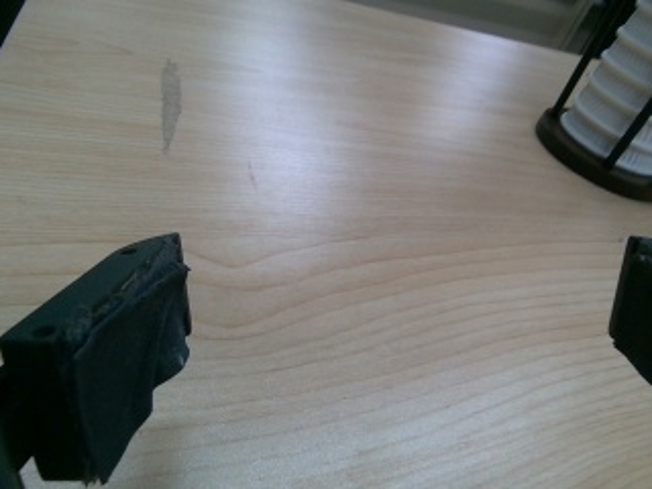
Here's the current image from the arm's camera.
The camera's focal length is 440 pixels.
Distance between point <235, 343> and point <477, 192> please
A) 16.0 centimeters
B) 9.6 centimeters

A) 16.0 centimeters

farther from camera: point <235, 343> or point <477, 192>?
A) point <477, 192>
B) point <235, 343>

A) point <477, 192>

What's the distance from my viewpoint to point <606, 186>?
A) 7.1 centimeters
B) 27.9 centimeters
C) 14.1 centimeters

B) 27.9 centimeters

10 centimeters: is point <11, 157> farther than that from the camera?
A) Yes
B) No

A) Yes

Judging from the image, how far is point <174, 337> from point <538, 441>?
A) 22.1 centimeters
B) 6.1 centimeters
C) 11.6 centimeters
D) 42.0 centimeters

C) 11.6 centimeters

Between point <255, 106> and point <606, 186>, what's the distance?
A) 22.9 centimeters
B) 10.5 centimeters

A) 22.9 centimeters

